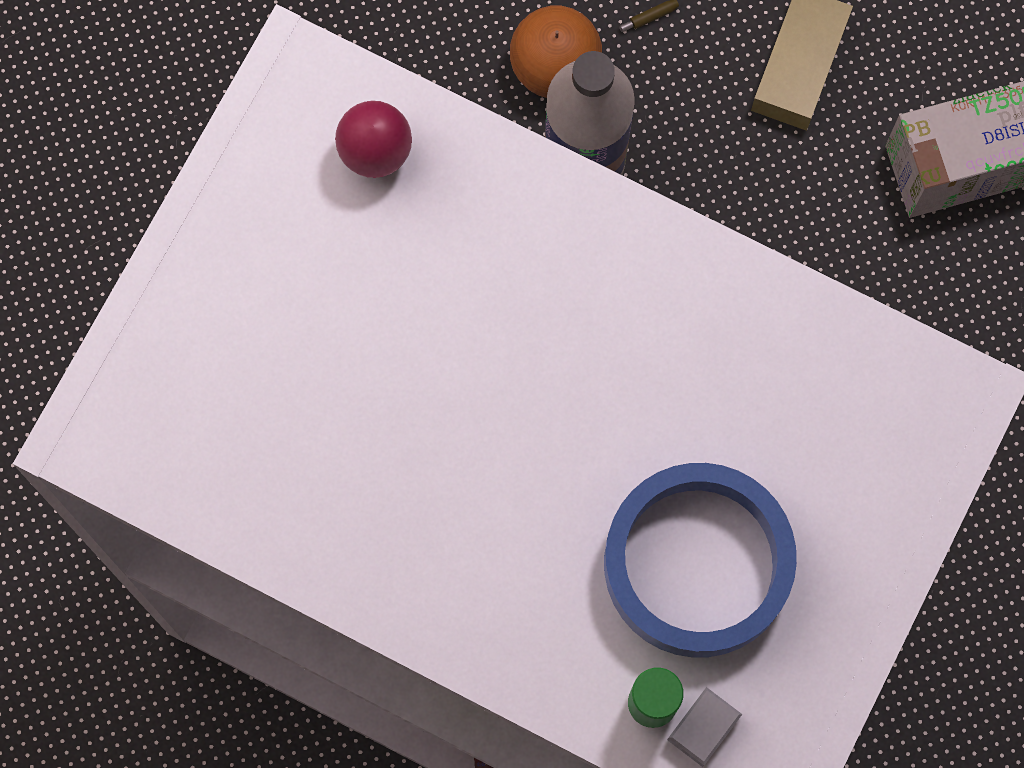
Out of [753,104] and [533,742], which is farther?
[753,104]

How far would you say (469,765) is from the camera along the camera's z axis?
6.226 ft

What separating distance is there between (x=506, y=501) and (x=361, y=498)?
7.4cm

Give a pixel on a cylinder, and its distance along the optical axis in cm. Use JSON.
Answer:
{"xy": [655, 697], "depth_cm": 124.6}

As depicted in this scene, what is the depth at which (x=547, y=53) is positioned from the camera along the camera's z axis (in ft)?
6.477

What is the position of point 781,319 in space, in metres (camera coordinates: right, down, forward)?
(0.140, -0.033, 1.335)

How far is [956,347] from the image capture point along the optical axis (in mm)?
1332

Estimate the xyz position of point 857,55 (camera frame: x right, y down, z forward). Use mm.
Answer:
(274, -261, 2043)

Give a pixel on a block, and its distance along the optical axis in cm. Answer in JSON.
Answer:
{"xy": [801, 60], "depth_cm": 201.1}

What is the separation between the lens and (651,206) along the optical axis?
1349mm

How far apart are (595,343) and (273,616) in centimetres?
37.7

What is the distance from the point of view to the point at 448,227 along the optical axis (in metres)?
1.346

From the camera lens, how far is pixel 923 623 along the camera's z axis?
193.9cm

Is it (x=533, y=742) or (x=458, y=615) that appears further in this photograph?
(x=533, y=742)

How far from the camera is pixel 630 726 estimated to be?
128.6 centimetres

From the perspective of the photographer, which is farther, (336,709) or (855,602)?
(336,709)

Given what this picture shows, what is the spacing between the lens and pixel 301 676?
1.912m

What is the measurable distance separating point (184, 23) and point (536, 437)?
2.748 feet

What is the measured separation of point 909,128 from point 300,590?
2.699 feet
